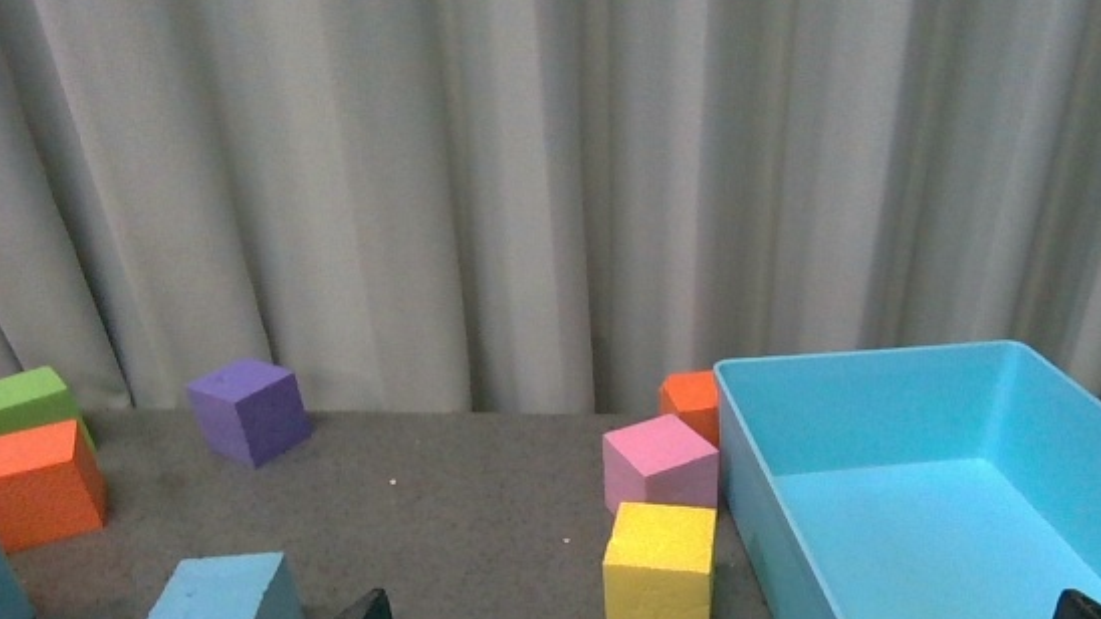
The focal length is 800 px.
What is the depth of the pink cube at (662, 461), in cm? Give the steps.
Physical size ~ 7.9 cm
Edges: (603, 464), (718, 460)
Apparent size = sqrt((718 - 603)**2 + (464 - 460)**2) = 115 px
Distance from the camera = focal length * physical size / apparent size = 800 * 7.9 / 115 = 55.0 cm
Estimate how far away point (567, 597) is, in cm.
50.4
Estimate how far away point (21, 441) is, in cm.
56.2
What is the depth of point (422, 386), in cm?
70.6
